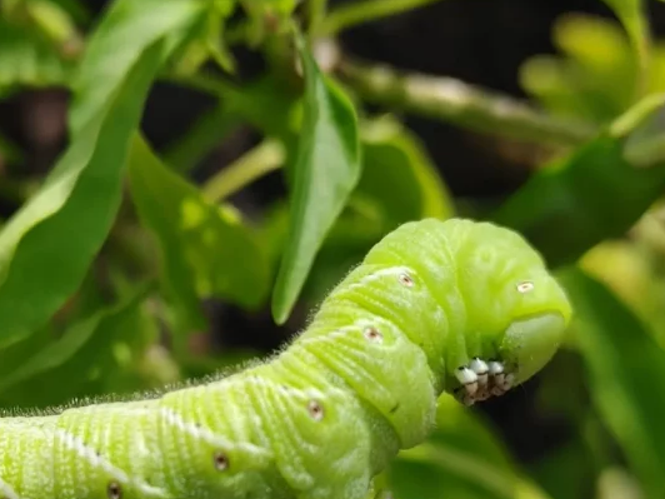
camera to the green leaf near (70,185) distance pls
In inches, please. 5.2 inches
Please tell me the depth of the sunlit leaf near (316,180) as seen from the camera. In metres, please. 0.131 metres
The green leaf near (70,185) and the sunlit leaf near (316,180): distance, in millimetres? 23 millimetres
